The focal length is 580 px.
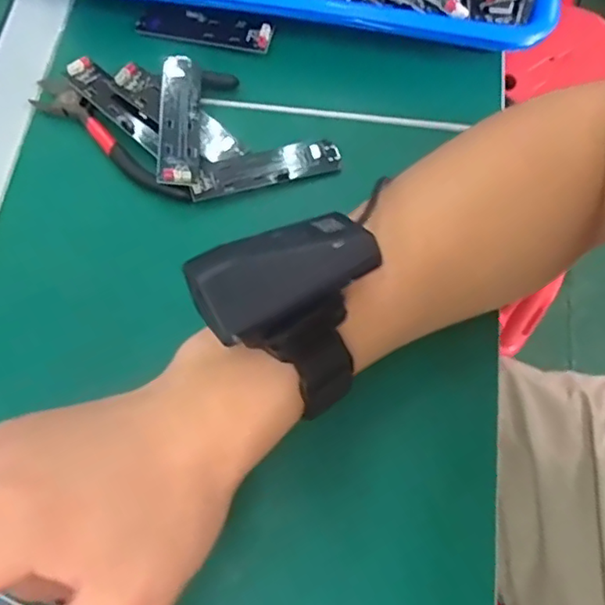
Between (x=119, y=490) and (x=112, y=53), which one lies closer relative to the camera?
(x=119, y=490)

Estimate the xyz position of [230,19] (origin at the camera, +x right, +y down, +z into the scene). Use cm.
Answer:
(-4.8, -19.0, 38.6)

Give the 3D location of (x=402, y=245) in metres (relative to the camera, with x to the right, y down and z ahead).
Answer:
(0.044, -0.025, 0.256)

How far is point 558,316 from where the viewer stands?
3.666ft

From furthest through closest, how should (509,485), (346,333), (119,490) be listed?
(509,485)
(346,333)
(119,490)

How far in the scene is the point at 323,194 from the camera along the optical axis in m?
0.352

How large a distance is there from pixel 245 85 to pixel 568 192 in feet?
0.705

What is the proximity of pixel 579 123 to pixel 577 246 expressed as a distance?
5.7 centimetres

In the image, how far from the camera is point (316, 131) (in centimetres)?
36.1

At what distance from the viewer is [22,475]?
0.181 m

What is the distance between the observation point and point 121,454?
0.193 meters

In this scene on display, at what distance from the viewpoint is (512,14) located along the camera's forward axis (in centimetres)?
35.4

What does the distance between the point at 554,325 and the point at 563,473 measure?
2.541 ft

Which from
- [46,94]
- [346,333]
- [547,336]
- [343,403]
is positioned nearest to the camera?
[346,333]

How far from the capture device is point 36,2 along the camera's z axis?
0.402m

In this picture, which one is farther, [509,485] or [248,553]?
[509,485]

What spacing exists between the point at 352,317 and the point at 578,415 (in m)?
0.276

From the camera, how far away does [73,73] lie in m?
0.359

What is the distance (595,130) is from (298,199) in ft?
0.533

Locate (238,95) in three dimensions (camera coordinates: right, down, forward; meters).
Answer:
(-0.042, -0.135, 0.377)

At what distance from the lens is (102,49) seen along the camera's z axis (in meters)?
0.387

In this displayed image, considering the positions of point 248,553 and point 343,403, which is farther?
point 343,403

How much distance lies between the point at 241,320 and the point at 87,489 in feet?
0.238
